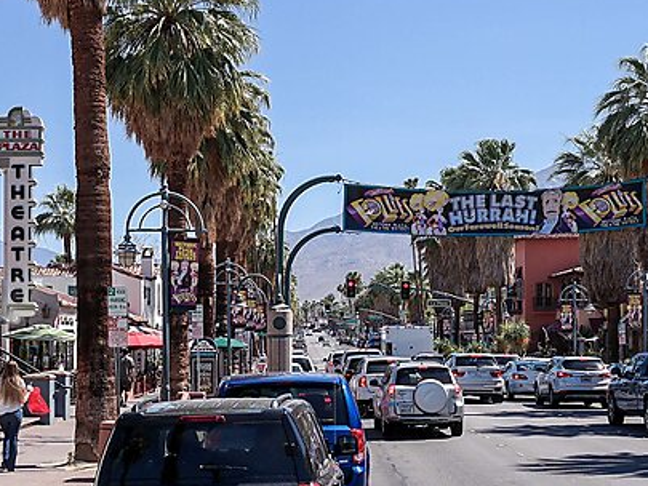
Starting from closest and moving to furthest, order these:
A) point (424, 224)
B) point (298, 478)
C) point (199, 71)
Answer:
point (298, 478)
point (199, 71)
point (424, 224)

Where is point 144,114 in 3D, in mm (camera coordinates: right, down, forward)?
(-4926, -3543, 39156)

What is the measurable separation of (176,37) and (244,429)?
97.3 ft

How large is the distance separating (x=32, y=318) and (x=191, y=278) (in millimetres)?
23806

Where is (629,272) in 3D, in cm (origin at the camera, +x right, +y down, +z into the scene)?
(1457, 141, 6784)

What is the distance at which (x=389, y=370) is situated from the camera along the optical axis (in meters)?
33.8

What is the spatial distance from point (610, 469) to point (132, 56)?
20.2 metres

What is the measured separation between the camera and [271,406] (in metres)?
10.2

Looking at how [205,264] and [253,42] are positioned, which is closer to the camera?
[253,42]

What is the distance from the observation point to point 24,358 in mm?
53590

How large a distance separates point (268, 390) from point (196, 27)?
23901mm

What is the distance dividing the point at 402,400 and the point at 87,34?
12.0 m

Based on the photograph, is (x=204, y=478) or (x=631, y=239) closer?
(x=204, y=478)

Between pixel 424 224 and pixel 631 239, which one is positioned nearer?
pixel 424 224

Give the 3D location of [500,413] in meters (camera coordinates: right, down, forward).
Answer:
(5.74, 5.54, 46.66)

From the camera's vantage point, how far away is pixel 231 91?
40.0 meters

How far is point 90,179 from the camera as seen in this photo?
2514 cm

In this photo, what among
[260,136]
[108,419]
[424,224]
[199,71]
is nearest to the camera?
[108,419]

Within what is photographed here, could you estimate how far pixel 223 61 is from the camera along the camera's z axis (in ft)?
130

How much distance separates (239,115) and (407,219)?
324 inches

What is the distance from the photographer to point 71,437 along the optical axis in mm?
33545

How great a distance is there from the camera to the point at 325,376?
54.8ft

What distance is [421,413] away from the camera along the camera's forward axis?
32246mm
